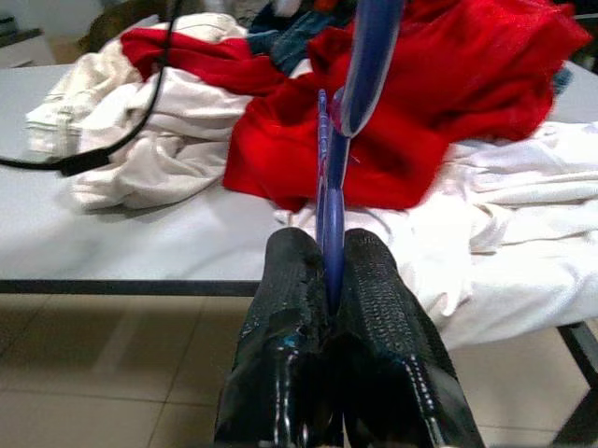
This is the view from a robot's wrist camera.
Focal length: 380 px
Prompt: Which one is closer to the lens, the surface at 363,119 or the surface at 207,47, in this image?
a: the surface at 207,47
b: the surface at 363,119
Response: b

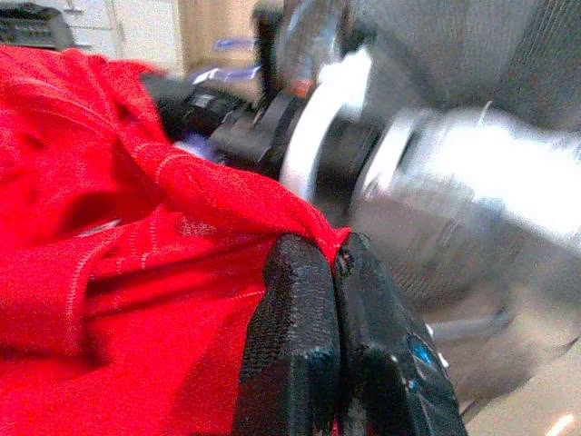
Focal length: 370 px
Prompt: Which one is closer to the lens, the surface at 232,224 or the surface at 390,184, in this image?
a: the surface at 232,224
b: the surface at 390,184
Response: a

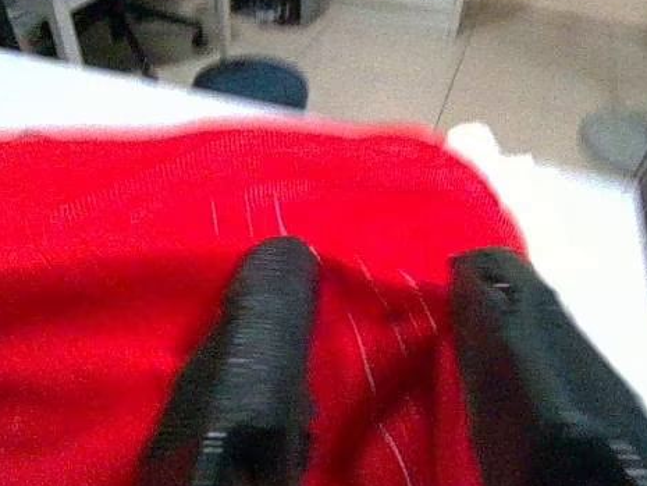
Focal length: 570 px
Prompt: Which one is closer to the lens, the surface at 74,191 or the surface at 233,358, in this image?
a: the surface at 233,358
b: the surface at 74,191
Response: a

